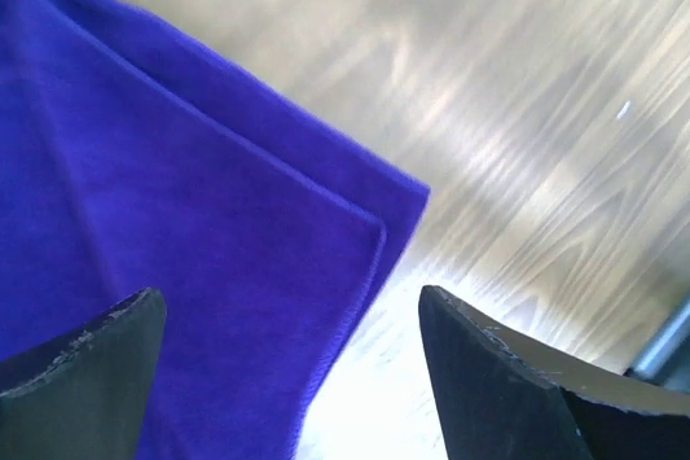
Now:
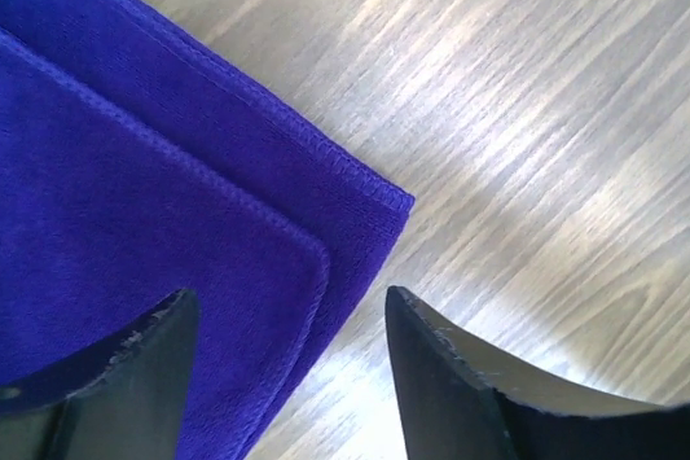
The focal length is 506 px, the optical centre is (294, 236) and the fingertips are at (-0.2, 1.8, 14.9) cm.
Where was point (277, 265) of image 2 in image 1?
[352, 234]
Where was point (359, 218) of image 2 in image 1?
[399, 203]
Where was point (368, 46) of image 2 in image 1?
[395, 106]
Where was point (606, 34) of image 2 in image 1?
[534, 91]
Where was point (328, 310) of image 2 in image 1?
[385, 259]
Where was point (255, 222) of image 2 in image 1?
[337, 207]
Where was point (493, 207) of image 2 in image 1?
[478, 198]
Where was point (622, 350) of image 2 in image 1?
[570, 286]
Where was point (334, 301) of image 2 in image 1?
[388, 254]
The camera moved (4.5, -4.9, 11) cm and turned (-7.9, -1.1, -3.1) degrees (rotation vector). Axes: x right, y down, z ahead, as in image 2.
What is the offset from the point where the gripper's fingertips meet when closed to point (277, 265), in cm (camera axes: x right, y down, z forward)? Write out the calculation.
Same point in image 1: (352, 234)
Lens distortion: small
With the camera's turn undone = (352, 234) rotated by (7.9, 1.1, 3.1) degrees = (364, 167)
Disparity in y = 167 - 265 = -98 px
Pixels from centre = 167 - 236 = -69 px
Depth = (focal length * move down - pixels from centre * move ahead) / disparity = (506 * (-4.9) - (-69) * 11) / (-98) = (-2479.4 - (-759)) / (-98) = -1720.4 / (-98) = 17.6 cm
Right of the camera = (x - centre x) * depth / focal length = (277 - 294) * 17.6 / 506 = -0.6 cm
Down from the camera = (y - centre y) * depth / focal length = (265 - 236) * 17.6 / 506 = 1.0 cm
Offset = (right, down, depth) - fingertips = (-0.6, 1.0, 17.6) - (-0.2, 1.8, 14.9) = (-0.4, -0.8, 2.7) cm
Is that point where the fingertips would close? no
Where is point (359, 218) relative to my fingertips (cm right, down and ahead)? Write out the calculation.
Same point in image 1: (399, 203)
Lens distortion: small
With the camera's turn undone = (399, 203) rotated by (7.9, 1.1, 3.1) degrees = (415, 138)
Disparity in y = 138 - 218 = -80 px
Pixels from centre = 138 - 236 = -98 px
Depth = (focal length * move down - pixels from centre * move ahead) / disparity = (506 * (-4.9) - (-98) * 11) / (-80) = (-2479.4 - (-1078)) / (-80) = -1401.4 / (-80) = 17.5 cm
Right of the camera = (x - centre x) * depth / focal length = (359 - 294) * 17.5 / 506 = 2.2 cm
Down from the camera = (y - centre y) * depth / focal length = (218 - 236) * 17.5 / 506 = -0.6 cm
Offset = (right, down, depth) - fingertips = (2.2, -0.6, 17.5) - (-0.2, 1.8, 14.9) = (2.4, -2.4, 2.6) cm
Is that point where the fingertips would close? no
